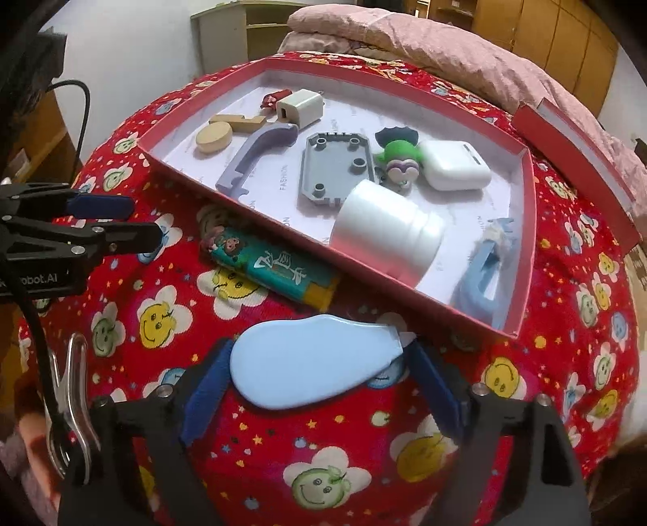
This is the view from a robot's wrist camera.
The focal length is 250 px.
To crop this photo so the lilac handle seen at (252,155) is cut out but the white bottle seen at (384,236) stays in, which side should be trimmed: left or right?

left

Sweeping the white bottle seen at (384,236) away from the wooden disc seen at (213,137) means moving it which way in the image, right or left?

right

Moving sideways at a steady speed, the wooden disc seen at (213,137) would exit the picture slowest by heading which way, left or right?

right

